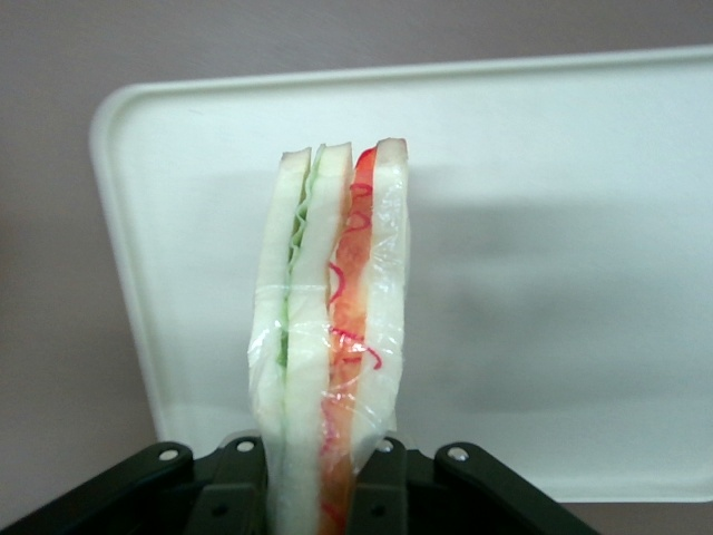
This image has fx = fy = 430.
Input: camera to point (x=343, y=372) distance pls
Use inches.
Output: 4.6
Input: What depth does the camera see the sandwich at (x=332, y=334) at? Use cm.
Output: 12.3
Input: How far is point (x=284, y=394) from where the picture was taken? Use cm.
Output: 11.8
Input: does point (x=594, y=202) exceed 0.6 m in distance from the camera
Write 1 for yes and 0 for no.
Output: 0
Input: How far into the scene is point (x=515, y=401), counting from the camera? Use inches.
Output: 10.5
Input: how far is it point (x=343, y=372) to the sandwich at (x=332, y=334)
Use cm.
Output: 1.1
